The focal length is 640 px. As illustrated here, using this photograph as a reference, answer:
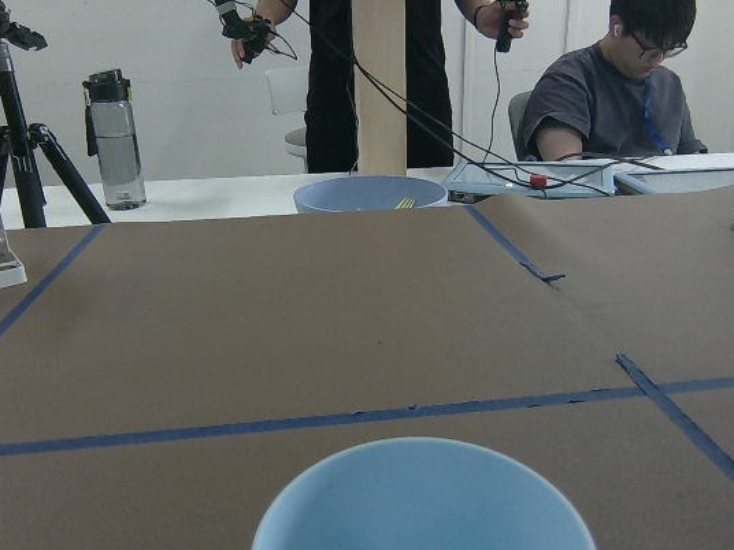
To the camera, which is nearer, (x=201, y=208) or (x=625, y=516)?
(x=625, y=516)

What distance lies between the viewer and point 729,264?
0.527m

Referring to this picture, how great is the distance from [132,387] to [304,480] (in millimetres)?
241

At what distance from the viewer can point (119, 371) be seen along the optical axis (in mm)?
393

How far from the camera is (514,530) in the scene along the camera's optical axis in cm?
17.1

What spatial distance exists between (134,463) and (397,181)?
0.642 m

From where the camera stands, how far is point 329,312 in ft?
1.516

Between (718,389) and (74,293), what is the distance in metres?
0.458

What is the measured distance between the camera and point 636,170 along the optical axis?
1.255 metres

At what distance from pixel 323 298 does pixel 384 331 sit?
2.90 inches

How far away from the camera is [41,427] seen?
0.340 meters

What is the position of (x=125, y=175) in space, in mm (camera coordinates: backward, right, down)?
(-1105, -415, -171)

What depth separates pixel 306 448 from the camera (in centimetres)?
31.6

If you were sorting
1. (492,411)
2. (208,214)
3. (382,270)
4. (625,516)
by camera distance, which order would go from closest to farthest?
(625,516), (492,411), (382,270), (208,214)

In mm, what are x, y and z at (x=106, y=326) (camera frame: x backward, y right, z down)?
(-453, -184, 36)

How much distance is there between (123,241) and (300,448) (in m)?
0.395

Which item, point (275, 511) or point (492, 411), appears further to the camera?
point (492, 411)

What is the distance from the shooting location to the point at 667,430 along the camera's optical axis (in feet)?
1.045

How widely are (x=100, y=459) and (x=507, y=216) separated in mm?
474

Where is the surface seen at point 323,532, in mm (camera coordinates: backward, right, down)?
(-173, -12, 70)

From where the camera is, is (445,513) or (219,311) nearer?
(445,513)

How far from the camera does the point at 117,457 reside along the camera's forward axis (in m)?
0.314

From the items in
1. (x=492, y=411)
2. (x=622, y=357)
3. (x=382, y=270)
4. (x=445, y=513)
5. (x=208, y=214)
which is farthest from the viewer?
(x=208, y=214)
